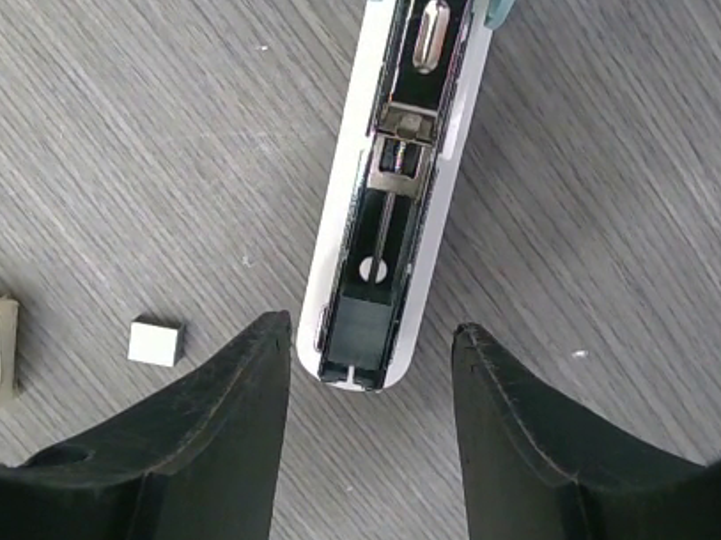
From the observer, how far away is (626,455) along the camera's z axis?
75 millimetres

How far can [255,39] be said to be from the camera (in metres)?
0.168

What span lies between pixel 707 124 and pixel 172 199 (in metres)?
0.136

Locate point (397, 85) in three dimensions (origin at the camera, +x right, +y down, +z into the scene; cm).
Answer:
(0.8, -3.7, 13.8)

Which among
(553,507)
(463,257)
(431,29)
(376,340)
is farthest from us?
(463,257)

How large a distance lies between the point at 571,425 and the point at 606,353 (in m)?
0.103

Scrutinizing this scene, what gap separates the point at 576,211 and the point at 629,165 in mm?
17

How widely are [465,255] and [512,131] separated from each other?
0.033 m

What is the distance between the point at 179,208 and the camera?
0.178 meters

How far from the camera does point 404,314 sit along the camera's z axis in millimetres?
158

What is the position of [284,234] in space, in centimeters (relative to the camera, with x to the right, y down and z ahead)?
(-1.9, -0.9, 17.9)

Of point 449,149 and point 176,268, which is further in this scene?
point 176,268

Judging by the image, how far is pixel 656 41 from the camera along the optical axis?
0.541ft

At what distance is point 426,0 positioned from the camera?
0.413 feet

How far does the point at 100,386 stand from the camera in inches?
7.47

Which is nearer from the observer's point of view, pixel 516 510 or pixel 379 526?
pixel 516 510

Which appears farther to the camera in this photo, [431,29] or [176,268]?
[176,268]

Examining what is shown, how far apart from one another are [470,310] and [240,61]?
8.6 centimetres

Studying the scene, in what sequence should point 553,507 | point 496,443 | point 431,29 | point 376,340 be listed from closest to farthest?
point 553,507 → point 496,443 → point 431,29 → point 376,340

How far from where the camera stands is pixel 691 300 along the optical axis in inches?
7.05

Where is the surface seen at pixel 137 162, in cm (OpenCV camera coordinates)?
(-5.6, -2.7, 17.6)

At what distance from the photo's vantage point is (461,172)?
174 millimetres

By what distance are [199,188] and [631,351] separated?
0.121 meters
